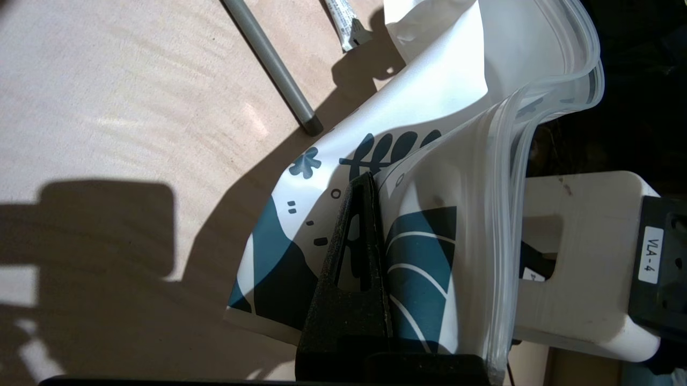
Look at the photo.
The camera is separated from the point at 49,310 by 14.2 cm.
The range from the camera to the point at 611,178 is 27.9 cm.
The point at 64,154 sits 14.7 cm from the camera.
